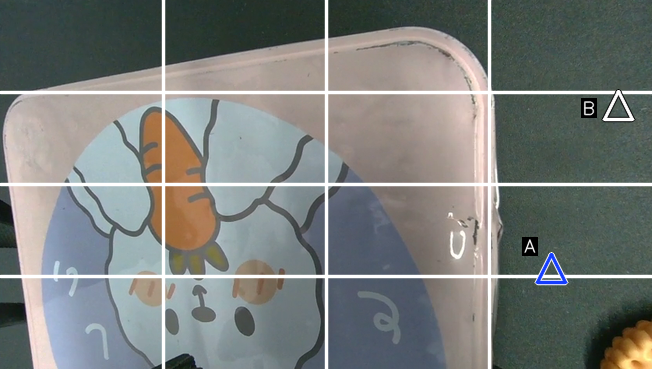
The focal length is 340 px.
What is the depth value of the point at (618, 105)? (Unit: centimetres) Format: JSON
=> {"result_cm": 10.7}
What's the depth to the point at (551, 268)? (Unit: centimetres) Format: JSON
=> {"result_cm": 12.0}
